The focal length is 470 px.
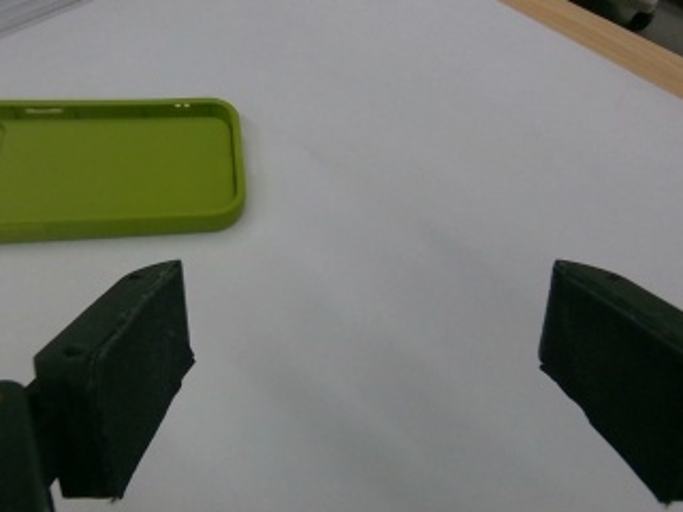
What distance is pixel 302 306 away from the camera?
0.198 meters

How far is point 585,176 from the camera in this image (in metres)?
0.264

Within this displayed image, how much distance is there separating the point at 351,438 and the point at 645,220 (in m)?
0.197

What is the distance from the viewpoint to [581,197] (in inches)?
10.03

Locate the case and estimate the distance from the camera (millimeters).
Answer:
[86,169], 215 millimeters

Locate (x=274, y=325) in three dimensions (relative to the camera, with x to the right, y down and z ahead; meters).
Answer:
(-0.028, 0.029, 0.192)

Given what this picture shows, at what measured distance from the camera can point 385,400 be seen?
0.182 m

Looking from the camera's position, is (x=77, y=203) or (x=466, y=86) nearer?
(x=77, y=203)

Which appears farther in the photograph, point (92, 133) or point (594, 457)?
point (92, 133)

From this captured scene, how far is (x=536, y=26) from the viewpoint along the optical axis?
338 millimetres

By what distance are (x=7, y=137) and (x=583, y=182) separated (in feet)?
0.985

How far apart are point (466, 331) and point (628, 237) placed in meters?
0.111

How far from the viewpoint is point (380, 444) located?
6.83 inches

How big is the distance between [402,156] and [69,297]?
0.174 metres

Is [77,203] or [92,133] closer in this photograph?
[77,203]

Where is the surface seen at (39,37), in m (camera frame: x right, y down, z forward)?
(-0.176, -0.128, 0.262)

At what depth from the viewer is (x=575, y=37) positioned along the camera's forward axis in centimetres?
37.1

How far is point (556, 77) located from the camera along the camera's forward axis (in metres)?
0.308
